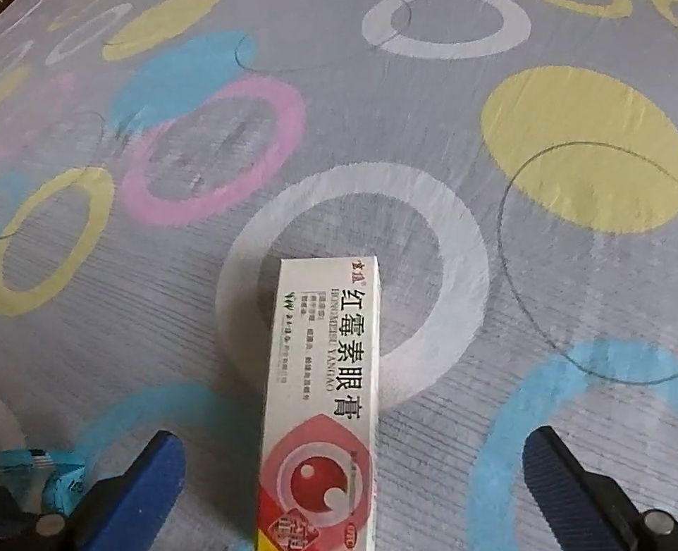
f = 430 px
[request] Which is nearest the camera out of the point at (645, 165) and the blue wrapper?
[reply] The blue wrapper.
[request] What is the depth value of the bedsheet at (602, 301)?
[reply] ~14.0 cm.
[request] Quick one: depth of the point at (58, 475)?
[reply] ~13.3 cm.
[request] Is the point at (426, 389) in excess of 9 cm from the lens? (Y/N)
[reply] Y.
